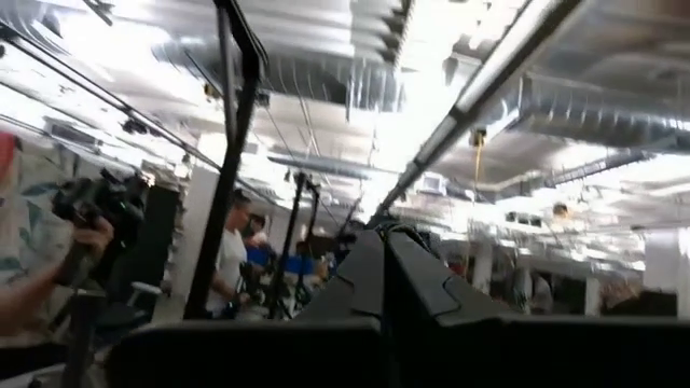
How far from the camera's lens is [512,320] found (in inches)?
1.57

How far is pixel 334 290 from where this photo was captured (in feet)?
0.22

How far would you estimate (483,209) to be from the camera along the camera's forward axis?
4.21 m

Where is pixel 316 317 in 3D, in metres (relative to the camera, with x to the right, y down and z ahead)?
(-0.004, 0.020, 0.057)

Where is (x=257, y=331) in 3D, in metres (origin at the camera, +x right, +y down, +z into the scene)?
(-0.009, 0.014, 0.035)

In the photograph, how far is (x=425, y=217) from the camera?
4.26 meters

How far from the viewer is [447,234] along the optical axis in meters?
4.22

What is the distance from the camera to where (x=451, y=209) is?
4.24 meters

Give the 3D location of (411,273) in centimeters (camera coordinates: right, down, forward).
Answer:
(1.5, 1.7, 7.5)

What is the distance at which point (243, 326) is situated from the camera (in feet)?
0.11

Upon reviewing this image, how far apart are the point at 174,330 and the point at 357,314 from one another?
0.105 feet

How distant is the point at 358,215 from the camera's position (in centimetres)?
443.0

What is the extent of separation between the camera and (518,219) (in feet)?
13.75
